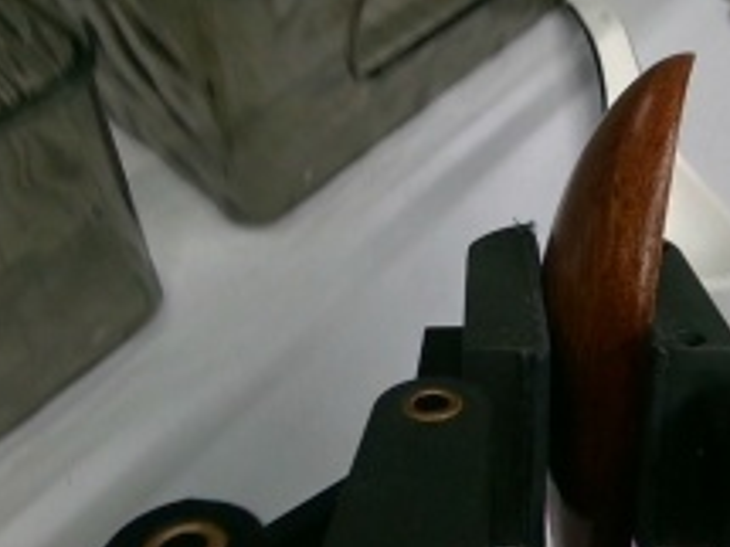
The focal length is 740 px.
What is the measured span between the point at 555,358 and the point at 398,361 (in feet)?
0.33

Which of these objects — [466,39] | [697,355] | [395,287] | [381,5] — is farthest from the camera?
[466,39]

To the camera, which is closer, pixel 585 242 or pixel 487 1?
pixel 585 242

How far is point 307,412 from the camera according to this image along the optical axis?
6.91 inches

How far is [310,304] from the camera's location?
19.0 cm

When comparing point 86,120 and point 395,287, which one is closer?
point 86,120

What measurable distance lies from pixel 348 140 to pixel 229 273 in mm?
46

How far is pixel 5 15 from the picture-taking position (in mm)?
138

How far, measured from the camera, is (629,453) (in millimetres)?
77

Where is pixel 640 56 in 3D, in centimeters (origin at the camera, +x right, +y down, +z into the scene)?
(9.7, -7.7, 24.6)

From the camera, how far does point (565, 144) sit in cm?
22.2

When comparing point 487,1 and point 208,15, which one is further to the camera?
point 487,1

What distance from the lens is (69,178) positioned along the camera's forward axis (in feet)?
0.44

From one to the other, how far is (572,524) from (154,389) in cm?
11.8

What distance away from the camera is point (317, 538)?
0.07m

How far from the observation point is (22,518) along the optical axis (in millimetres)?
163

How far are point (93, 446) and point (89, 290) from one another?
0.04 meters

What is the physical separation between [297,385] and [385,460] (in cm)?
11.6

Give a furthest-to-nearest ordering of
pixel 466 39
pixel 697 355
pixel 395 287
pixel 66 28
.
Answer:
pixel 466 39, pixel 395 287, pixel 66 28, pixel 697 355

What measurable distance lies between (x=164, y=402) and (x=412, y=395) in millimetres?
115

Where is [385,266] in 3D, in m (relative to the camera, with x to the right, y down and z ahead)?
(0.006, -0.002, 0.197)

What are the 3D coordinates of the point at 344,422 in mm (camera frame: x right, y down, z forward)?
(-4, 34, 174)

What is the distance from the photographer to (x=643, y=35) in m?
0.25
